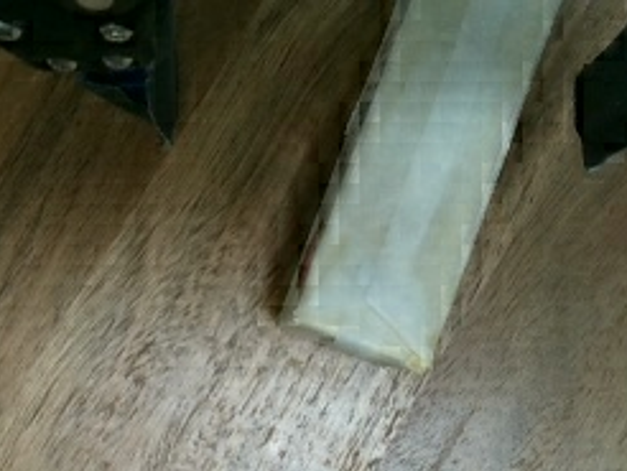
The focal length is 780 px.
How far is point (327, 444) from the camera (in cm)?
20.1
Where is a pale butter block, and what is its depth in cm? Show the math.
Pixel: (373, 291)
Edges: (348, 138), (492, 190)
Size in the image = sqrt((492 - 348)^2 + (190 - 138)^2) = 153 px
Physical size ≈ 3.4 cm
Depth = focal length * physical size / size in the image = 780 * 3.4 / 153 = 17.3 cm
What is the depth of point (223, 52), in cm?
20.6
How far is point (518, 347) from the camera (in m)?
0.203
